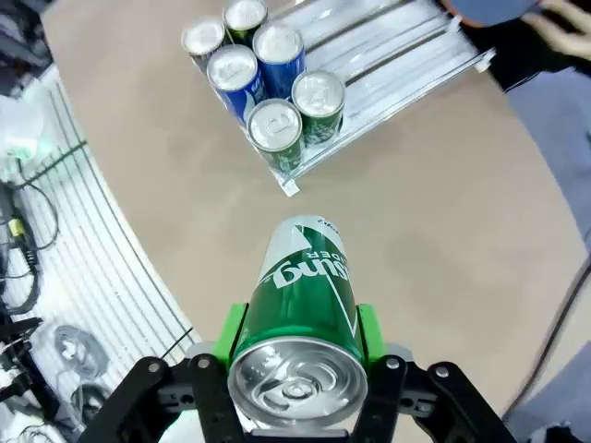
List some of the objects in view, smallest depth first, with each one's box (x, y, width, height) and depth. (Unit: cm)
blue soda can: [253, 21, 53, 78], 30.0 cm
blue soda can: [207, 45, 60, 81], 30.1 cm
coiled grey cable: [54, 325, 55, 55], 60.1 cm

